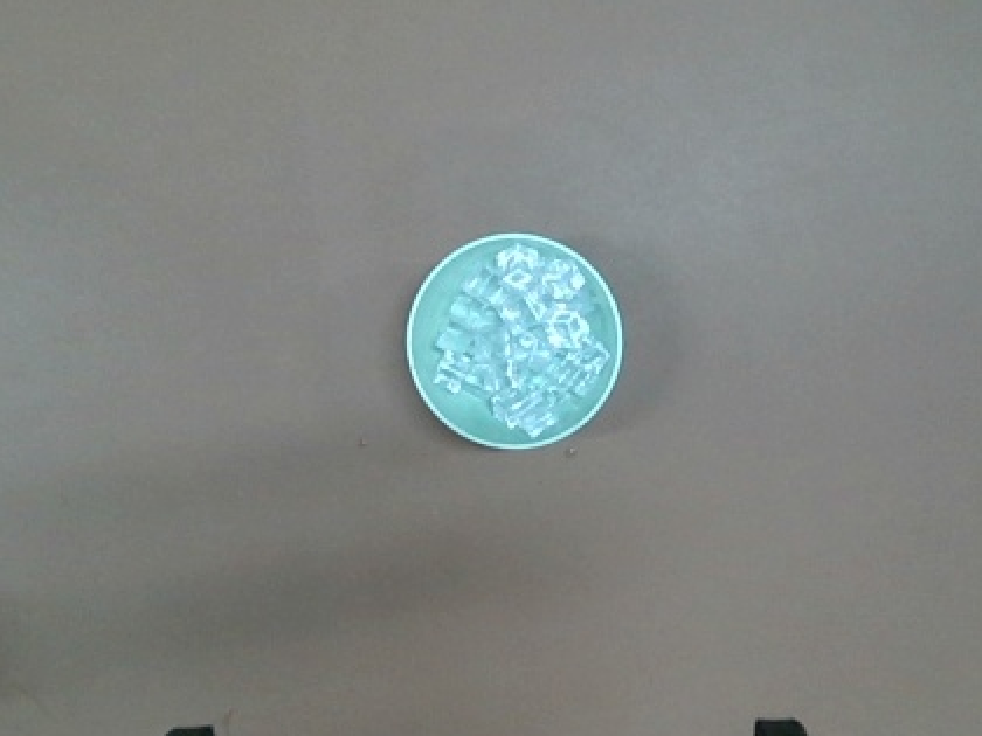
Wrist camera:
In reality, the bowl seen at x=431, y=365 is 5.4 in wide.
The camera's distance to the bowl seen at x=431, y=365 comes out to 22.9 in.
